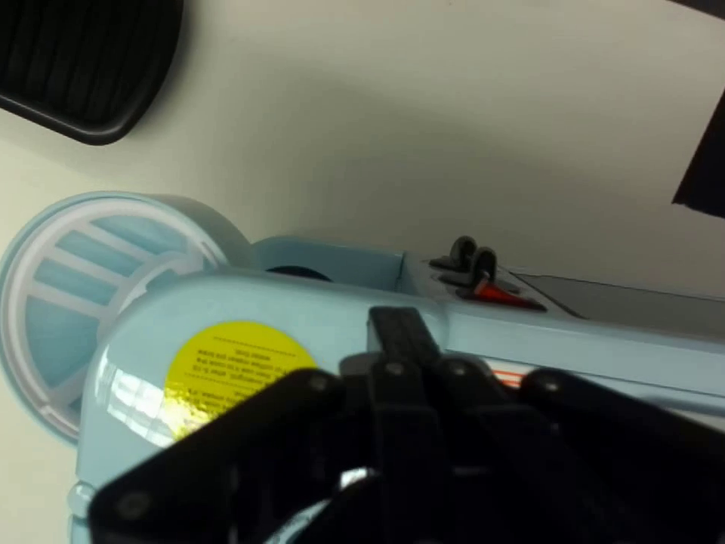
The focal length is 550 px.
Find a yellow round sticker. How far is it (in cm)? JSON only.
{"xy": [241, 353], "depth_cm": 21.1}
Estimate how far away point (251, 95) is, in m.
0.405
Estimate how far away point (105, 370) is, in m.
0.223
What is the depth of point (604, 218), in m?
0.381
